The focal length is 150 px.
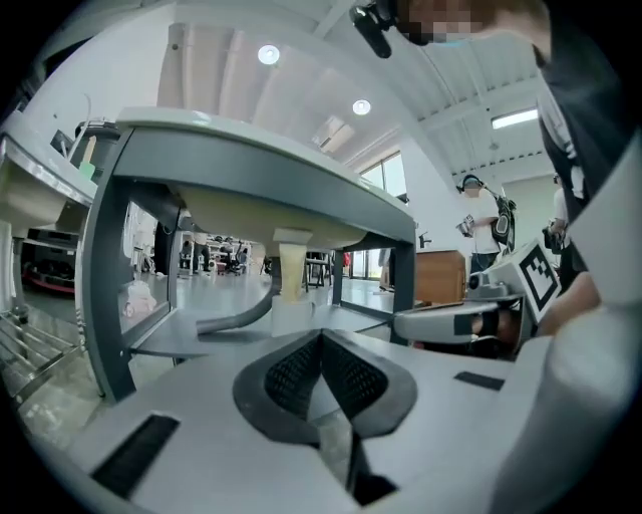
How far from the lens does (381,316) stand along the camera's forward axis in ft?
1.604

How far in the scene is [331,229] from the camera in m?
0.334

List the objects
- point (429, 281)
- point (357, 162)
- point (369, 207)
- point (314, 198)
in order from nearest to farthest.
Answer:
point (314, 198) < point (369, 207) < point (429, 281) < point (357, 162)

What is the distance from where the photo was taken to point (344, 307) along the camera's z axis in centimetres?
65.4

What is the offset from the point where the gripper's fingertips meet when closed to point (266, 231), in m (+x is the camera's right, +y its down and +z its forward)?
(-0.118, -0.107, 0.187)

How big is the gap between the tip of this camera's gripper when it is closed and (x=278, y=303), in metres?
0.192

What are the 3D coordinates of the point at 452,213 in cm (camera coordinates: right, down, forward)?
(296.5, -98.9, 267.7)

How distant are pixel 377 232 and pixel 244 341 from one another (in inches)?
14.31

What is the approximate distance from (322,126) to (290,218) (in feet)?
19.100

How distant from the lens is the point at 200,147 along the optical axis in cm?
13.4

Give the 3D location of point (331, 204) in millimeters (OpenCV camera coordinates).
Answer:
(19, -88, 241)

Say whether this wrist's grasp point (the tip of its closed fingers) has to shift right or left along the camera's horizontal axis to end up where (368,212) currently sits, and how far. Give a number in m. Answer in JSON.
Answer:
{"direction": "right", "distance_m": 0.089}

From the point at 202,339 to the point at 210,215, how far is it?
24.7 centimetres

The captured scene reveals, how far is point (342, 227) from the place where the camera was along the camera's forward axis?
343mm

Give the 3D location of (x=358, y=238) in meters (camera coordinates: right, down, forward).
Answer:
(0.109, -0.054, 0.420)

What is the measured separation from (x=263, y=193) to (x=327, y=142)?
5.579 meters

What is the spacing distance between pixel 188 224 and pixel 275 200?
0.405 m

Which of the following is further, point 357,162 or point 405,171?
point 357,162

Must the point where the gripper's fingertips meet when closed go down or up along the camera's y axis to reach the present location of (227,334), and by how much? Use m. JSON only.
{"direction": "down", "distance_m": 0.120}

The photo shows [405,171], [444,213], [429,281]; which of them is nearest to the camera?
[429,281]

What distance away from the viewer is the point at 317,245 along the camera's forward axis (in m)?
0.398

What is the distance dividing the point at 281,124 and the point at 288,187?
6.528 metres

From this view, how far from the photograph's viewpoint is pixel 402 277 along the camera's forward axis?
1.411ft

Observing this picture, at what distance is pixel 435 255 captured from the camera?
883 mm

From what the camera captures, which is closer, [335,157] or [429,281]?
[429,281]

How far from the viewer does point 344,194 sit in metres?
0.256

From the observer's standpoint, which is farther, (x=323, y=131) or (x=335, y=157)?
(x=335, y=157)
